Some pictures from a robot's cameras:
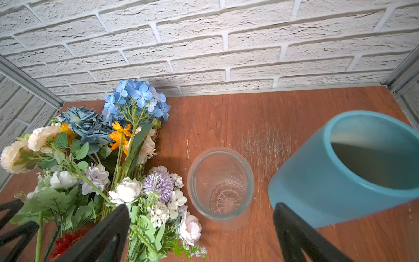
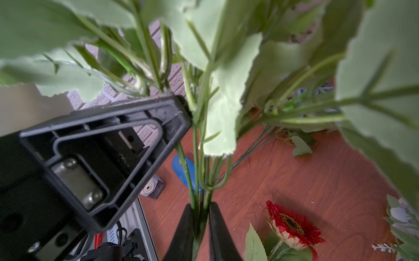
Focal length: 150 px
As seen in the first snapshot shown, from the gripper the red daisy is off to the left.
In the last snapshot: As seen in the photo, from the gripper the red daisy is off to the right.
